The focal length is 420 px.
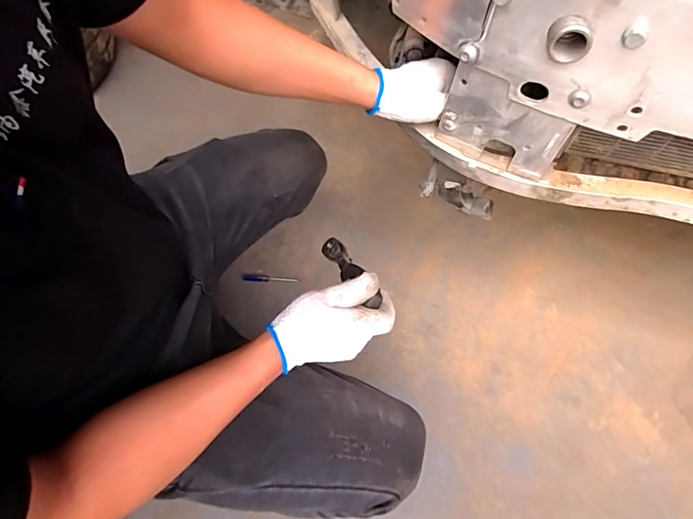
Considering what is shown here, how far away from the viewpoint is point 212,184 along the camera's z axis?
58.4 cm

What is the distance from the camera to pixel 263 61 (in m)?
0.428

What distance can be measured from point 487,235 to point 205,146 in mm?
638

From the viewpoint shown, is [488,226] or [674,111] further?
[488,226]

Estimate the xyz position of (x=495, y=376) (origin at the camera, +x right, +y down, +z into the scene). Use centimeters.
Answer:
(28.1, 22.0, 78.6)

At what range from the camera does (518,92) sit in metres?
0.396

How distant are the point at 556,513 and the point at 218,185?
29.87 inches

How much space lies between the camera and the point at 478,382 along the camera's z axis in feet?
2.562

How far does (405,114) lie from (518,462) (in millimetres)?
623

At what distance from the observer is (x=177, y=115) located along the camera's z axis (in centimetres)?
113.7

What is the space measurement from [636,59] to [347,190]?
70.5 centimetres

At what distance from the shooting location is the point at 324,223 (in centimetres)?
94.6

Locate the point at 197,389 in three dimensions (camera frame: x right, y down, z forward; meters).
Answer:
(-0.138, 0.121, 0.385)

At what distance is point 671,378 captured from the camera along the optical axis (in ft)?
2.677

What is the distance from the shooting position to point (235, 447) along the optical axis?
0.409 metres

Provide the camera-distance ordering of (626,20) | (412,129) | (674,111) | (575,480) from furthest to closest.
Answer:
(575,480) → (412,129) → (674,111) → (626,20)

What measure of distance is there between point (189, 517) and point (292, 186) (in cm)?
54.8

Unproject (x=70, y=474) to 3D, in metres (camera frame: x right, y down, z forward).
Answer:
(-0.211, 0.164, 0.318)

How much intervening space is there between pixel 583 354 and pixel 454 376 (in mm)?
270

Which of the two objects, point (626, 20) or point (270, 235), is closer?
point (626, 20)

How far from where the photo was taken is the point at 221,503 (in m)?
0.430

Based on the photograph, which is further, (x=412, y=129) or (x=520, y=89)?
(x=412, y=129)

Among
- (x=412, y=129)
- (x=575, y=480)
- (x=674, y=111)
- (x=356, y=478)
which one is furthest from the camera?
(x=575, y=480)
